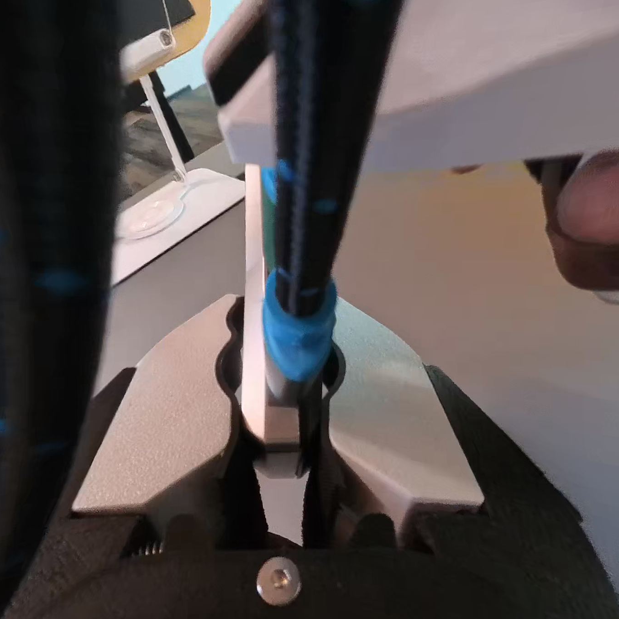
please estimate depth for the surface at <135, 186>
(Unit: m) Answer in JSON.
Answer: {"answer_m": 2.682}
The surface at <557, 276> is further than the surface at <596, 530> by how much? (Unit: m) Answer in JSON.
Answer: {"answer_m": 0.094}
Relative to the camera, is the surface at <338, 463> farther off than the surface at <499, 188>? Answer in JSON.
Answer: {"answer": false}
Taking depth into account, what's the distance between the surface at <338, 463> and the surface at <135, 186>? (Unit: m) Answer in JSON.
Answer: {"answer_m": 3.065}
